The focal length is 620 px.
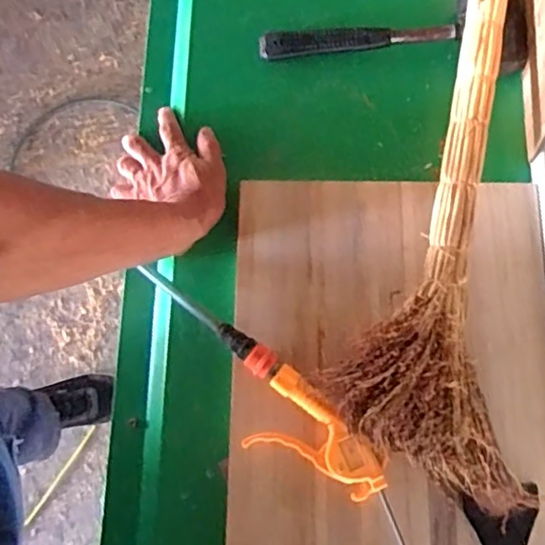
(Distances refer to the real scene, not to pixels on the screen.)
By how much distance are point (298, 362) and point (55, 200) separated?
278 millimetres

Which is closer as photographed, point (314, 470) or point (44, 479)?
point (314, 470)

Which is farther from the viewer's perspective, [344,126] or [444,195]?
[344,126]

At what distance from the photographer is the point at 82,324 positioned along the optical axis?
4.677ft

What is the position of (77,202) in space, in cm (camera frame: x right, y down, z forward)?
(-14.9, -5.6, 48.8)

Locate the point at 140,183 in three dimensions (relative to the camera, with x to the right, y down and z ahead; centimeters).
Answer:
(-14.0, -9.8, 66.9)

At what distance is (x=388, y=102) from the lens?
0.673 meters

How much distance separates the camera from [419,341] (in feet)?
1.883

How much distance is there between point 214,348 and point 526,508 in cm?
33.1

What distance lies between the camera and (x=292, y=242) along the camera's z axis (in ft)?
2.088

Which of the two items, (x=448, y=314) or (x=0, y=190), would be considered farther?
(x=448, y=314)

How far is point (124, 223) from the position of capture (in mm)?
530

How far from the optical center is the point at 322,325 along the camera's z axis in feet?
2.034

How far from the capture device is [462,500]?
58.5cm

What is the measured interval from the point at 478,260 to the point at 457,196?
0.243 ft

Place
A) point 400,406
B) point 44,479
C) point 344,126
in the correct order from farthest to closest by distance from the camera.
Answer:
point 44,479, point 344,126, point 400,406

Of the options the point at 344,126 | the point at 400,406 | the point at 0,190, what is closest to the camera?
the point at 0,190

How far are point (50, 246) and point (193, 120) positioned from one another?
0.289m

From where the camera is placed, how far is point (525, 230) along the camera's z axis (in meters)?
0.625

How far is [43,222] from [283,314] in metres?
0.260

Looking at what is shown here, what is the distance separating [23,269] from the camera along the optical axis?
0.445 m

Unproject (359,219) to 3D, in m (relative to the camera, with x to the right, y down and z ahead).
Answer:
(0.090, -0.057, 0.631)

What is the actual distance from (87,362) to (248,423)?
88.9 cm
